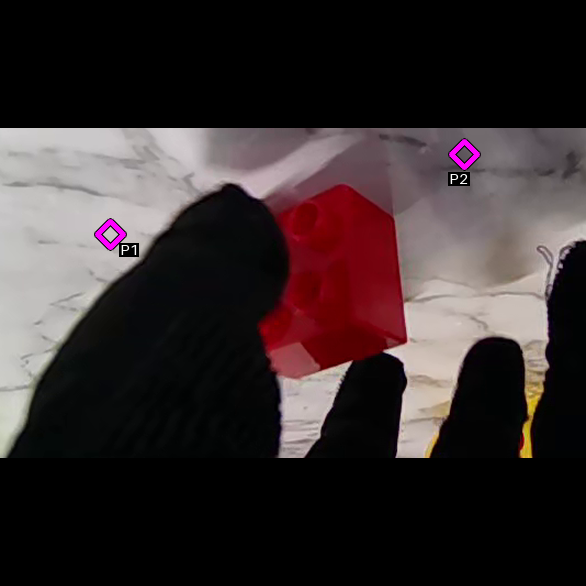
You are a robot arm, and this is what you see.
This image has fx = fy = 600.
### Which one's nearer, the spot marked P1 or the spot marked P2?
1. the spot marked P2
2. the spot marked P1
1. the spot marked P2

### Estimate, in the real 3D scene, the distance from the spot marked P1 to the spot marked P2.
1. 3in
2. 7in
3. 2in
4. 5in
1. 3in

